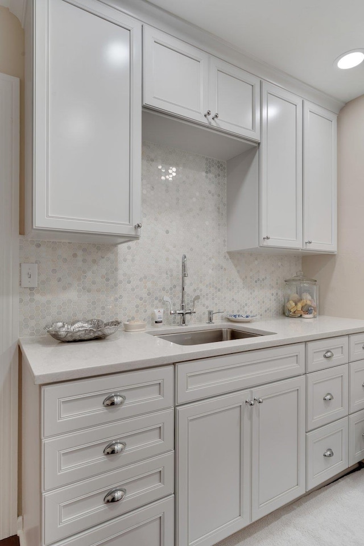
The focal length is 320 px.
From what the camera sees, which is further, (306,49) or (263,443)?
(306,49)

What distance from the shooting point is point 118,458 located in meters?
1.17

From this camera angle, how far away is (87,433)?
3.63ft

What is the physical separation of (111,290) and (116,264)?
0.49 ft

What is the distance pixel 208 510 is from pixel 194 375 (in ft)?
1.98

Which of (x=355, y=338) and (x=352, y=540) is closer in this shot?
(x=352, y=540)

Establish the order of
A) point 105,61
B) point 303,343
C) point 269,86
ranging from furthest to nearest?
point 269,86 > point 303,343 > point 105,61

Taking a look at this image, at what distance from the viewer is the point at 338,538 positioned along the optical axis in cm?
160

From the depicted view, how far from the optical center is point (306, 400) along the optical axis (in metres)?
1.82

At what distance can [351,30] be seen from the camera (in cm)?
184

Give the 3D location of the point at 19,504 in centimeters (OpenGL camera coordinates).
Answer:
(-81, -116, -163)

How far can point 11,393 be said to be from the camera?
161 centimetres

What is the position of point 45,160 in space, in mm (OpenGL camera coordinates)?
(-569, 470, -1351)

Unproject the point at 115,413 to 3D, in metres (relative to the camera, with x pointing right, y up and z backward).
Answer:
(-0.24, -0.50, -1.17)

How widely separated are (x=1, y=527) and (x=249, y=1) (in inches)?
113

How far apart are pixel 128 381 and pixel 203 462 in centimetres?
55

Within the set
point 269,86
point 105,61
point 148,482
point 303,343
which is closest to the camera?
point 148,482

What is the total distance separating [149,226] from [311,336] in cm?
114

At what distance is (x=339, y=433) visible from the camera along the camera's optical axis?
2.01 meters

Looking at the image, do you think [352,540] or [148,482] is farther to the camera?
[352,540]

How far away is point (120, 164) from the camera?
5.01 ft

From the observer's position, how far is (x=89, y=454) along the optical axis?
111 centimetres

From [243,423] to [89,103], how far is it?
5.34 feet
